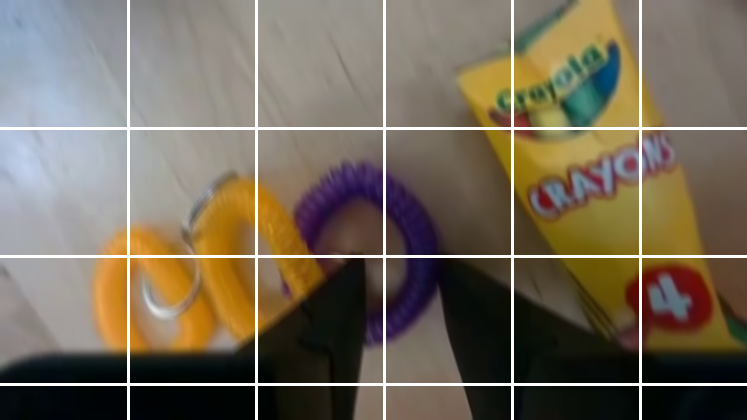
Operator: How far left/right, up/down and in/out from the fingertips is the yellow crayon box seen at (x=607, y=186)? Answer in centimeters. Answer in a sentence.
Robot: The gripper-frame move from the fingertips to the yellow crayon box seen at (x=607, y=186) is 3.6 centimetres right, 3.4 centimetres up and 2.5 centimetres back.
